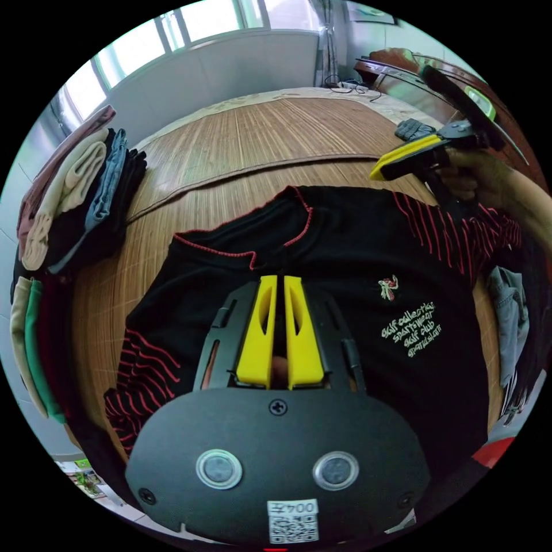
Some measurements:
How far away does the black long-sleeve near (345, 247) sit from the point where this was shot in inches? 7.2 in
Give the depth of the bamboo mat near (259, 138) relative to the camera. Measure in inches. 11.9 in
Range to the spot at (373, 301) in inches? 6.4 in
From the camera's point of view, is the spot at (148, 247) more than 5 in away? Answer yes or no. Yes
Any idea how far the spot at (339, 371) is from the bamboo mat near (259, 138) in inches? 18.3 in
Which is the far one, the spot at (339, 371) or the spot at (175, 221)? The spot at (175, 221)
